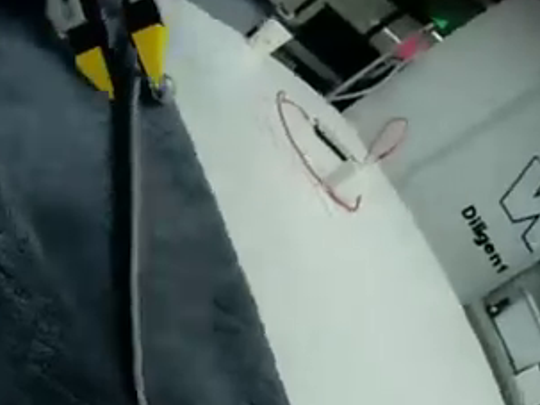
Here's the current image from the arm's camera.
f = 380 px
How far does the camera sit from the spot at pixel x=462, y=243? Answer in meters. Looks like 2.366 meters.
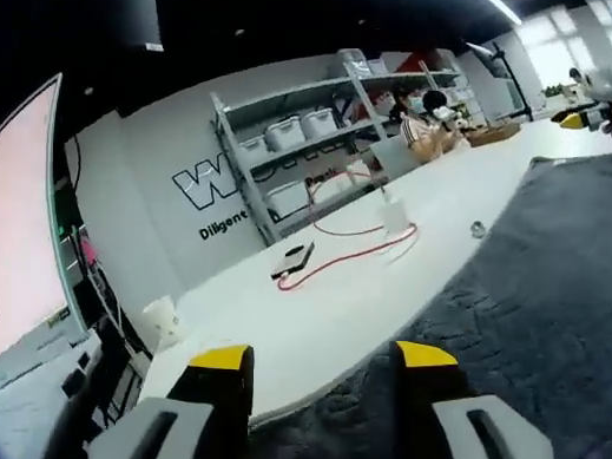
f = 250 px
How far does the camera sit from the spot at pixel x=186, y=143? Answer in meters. Looks like 2.320 meters.
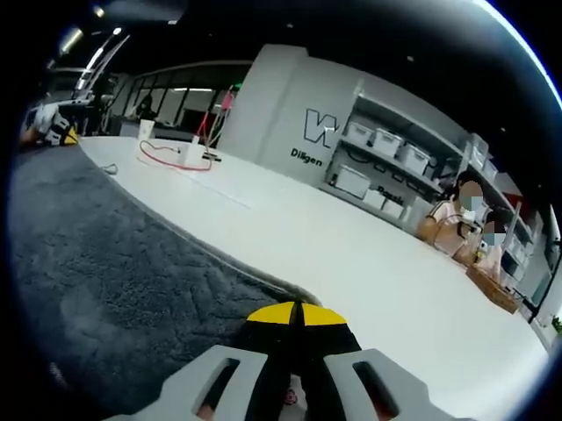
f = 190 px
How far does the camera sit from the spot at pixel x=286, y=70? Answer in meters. Looks like 2.051 meters.
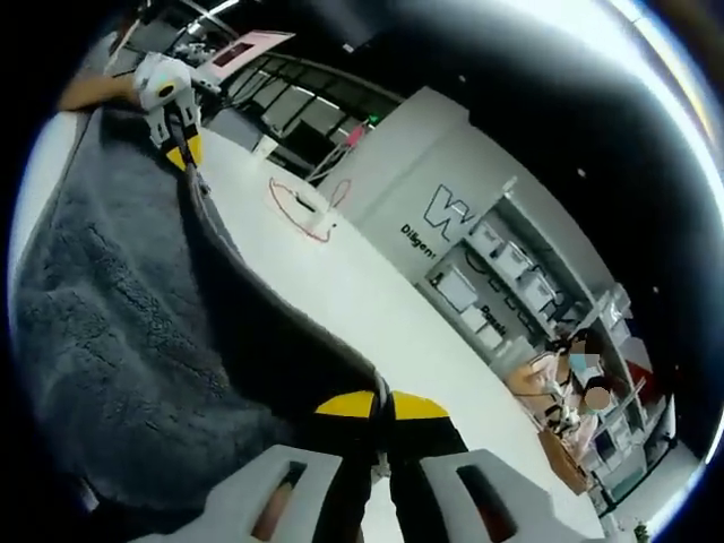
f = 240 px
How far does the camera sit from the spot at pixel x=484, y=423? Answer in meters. Looks like 0.391 meters.
